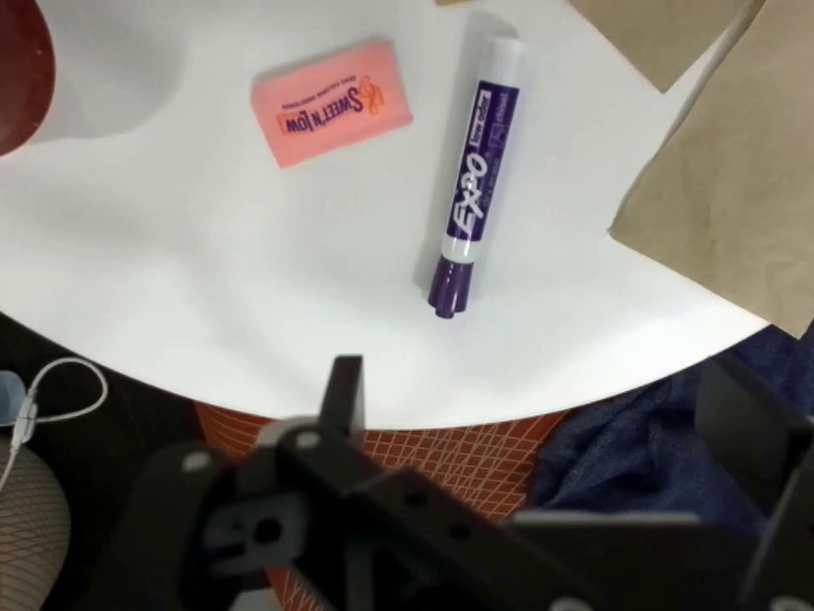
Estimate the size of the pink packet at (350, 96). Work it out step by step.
True size ≈ 6.2 cm
Edge pixels: (262, 129), (400, 79)
Size in the image = √((400 - 262)² + (129 - 79)²) = 147 px
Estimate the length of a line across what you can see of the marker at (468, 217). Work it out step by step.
True size ≈ 12.0 cm
Edge pixels: (446, 318), (509, 38)
Size in the image = √((509 - 446)² + (318 - 38)²) = 287 px
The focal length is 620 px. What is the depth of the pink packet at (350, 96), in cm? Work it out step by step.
Distance from the camera = focal length × true size / size in the image = 620 × 6.2 / 147 = 26.1 cm
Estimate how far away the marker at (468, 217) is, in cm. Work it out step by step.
Distance from the camera = focal length × true size / size in the image = 620 × 12.0 / 287 = 25.9 cm
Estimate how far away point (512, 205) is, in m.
0.28
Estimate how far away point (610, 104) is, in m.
0.26
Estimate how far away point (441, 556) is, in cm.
8.0
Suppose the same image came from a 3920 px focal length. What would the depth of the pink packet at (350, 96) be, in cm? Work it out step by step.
Distance from the camera = focal length × true size / size in the image = 3920 × 6.2 / 147 = 165.3 cm
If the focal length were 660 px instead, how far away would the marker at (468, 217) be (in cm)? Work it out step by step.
Distance from the camera = focal length × true size / size in the image = 660 × 12.0 / 287 = 27.6 cm
